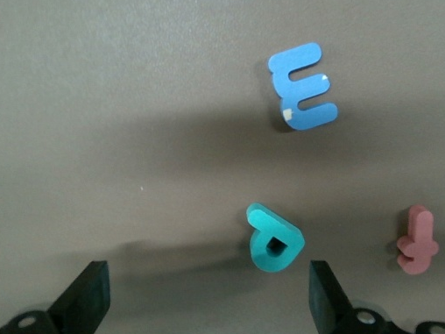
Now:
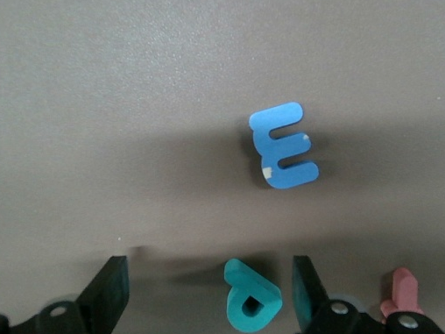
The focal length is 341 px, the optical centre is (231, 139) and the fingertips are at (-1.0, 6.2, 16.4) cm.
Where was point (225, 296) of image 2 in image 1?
[248, 239]
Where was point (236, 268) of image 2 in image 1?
[259, 211]
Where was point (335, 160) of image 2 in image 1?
[353, 100]
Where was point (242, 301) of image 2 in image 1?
[265, 242]
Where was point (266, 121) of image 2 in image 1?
[285, 63]
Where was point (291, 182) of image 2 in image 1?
[311, 123]
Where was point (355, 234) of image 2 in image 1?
[372, 173]
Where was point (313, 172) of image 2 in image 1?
[332, 112]
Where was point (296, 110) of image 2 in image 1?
[314, 51]
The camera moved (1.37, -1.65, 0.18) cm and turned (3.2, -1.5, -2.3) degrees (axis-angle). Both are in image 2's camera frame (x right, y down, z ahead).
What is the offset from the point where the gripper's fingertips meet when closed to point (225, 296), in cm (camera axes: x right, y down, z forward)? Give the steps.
Same point in image 1: (248, 239)
Lens distortion: small
Corrected for the turn = (248, 239) rotated by (-3.2, 1.5, 2.3) degrees = (253, 261)
Parallax in y = 261 - 296 = -35 px
Pixels from centre = 261 - 139 = 122 px
Depth = (focal length * move down - pixels from centre * move ahead) / parallax = (341 * (-1.65) - 122 * 0.18) / (-35) = (-562.65 - 21.96) / (-35) = -584.61 / (-35) = 16.7 cm
Right of the camera = (x - centre x) * depth / focal length = (225 - 231) * 16.7 / 341 = -0.3 cm
Down from the camera = (y - centre y) * depth / focal length = (296 - 139) * 16.7 / 341 = 7.7 cm
Offset = (right, down, depth) - fingertips = (-0.3, 7.7, 16.7) - (-1.0, 6.2, 16.4) = (0.7, 1.5, 0.3) cm
Is that point where the fingertips would close? maybe
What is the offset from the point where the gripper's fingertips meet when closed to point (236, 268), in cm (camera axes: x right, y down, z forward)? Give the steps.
Same point in image 1: (259, 211)
Lens distortion: small
Corrected for the turn = (259, 211) rotated by (-3.2, 1.5, 2.3) degrees = (265, 233)
Parallax in y = 233 - 268 = -35 px
Pixels from centre = 233 - 139 = 94 px
Depth = (focal length * move down - pixels from centre * move ahead) / parallax = (341 * (-1.65) - 94 * 0.18) / (-35) = (-562.65 - 16.92) / (-35) = -579.57 / (-35) = 16.6 cm
Right of the camera = (x - centre x) * depth / focal length = (236 - 231) * 16.6 / 341 = 0.2 cm
Down from the camera = (y - centre y) * depth / focal length = (268 - 139) * 16.6 / 341 = 6.3 cm
Offset = (right, down, depth) - fingertips = (0.2, 6.3, 16.6) - (-1.0, 6.2, 16.4) = (1.2, 0.1, 0.2) cm
Is that point where the fingertips would close? yes
